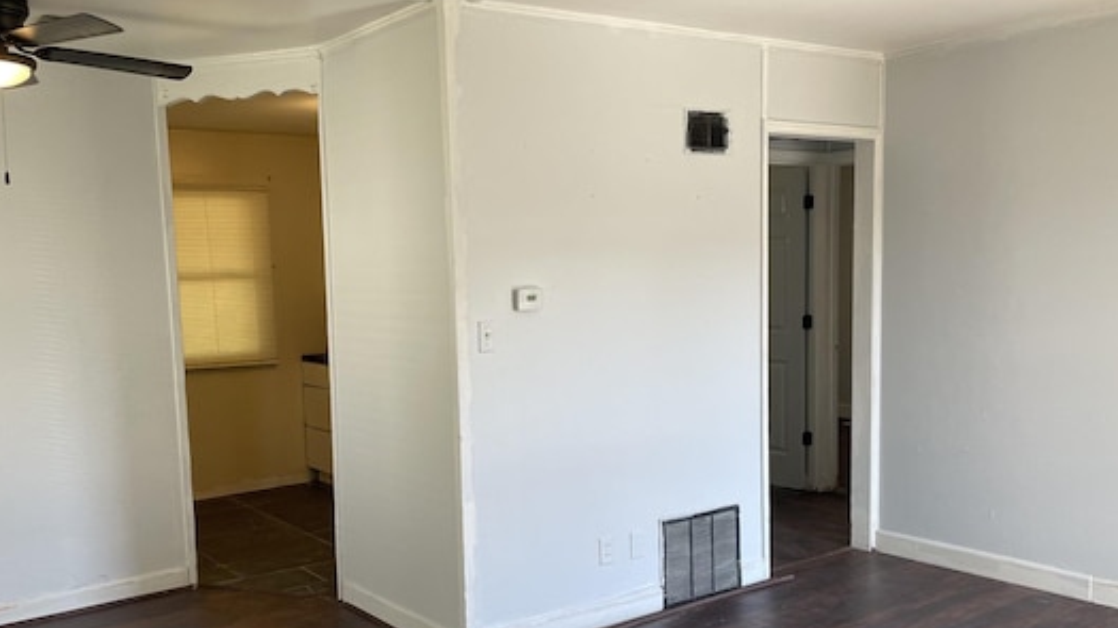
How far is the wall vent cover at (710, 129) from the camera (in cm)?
421.1
